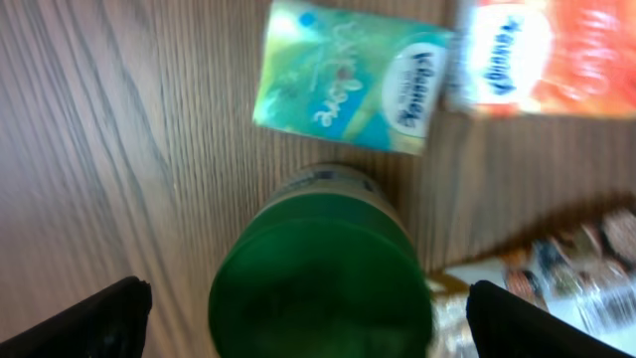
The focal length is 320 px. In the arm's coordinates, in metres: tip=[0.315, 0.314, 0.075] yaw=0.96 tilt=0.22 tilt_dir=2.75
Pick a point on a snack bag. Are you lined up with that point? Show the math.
Snack bag: at (547, 58)
Where the gripper would land: (314, 295)
Offset right in the picture ≈ 0.082 m
Offset up in the picture ≈ 0.073 m
Picture right, in the arm's axes = (cos(yaw), sin(yaw)) = (cos(0.96), sin(0.96)) = (0.574, 0.819)
Picture up, in the arm's axes = (-sin(yaw), cos(yaw)) = (-0.819, 0.574)
Move = offset right × picture right + offset up × picture up = 0.082 × (0.574, 0.819) + 0.073 × (-0.819, 0.574) = (-0.013, 0.109) m
Target = tip + move = (0.315, 0.314) + (-0.013, 0.109) = (0.302, 0.423) m
Distance to move = √((-0.013)² + 0.109²) = 0.110 m
Lined up (within 0.02 m)? 0.110 ≥ 0.02, so no
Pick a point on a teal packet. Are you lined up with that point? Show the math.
Teal packet: at (354, 64)
Where the gripper would land: (314, 295)
Offset right in the picture ≈ 0.013 m
Offset up in the picture ≈ 0.071 m
Picture right, in the arm's axes = (cos(yaw), sin(yaw)) = (cos(0.96), sin(0.96)) = (0.574, 0.819)
Picture up, in the arm's axes = (-sin(yaw), cos(yaw)) = (-0.819, 0.574)
Move = offset right × picture right + offset up × picture up = 0.013 × (0.574, 0.819) + 0.071 × (-0.819, 0.574) = (-0.051, 0.051) m
Target = tip + move = (0.315, 0.314) + (-0.051, 0.051) = (0.264, 0.365) m
Distance to move = √((-0.051)² + 0.051²) = 0.072 m
Lined up (within 0.02 m)? 0.072 ≥ 0.02, so no
